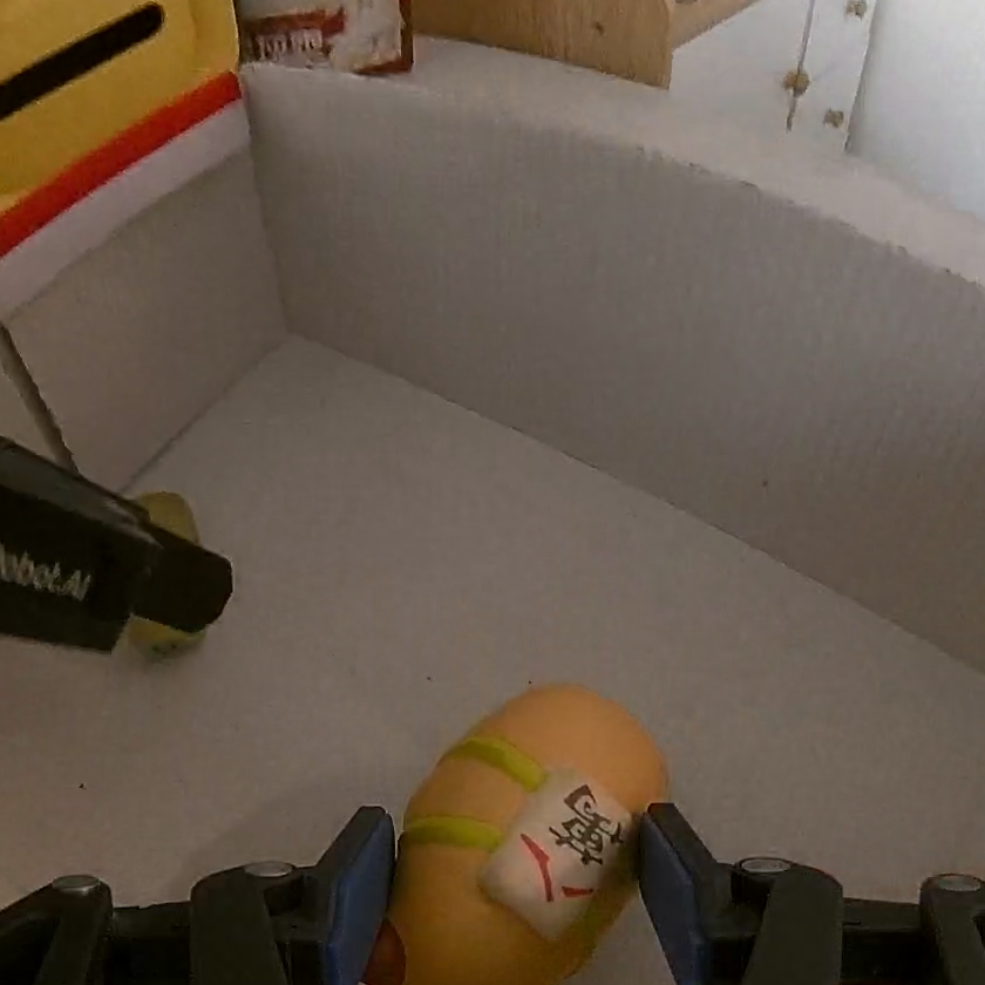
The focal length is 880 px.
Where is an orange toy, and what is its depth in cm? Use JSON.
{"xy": [514, 870], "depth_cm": 11.7}
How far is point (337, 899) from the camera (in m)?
0.10
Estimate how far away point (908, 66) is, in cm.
79.5
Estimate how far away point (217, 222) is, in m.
0.24
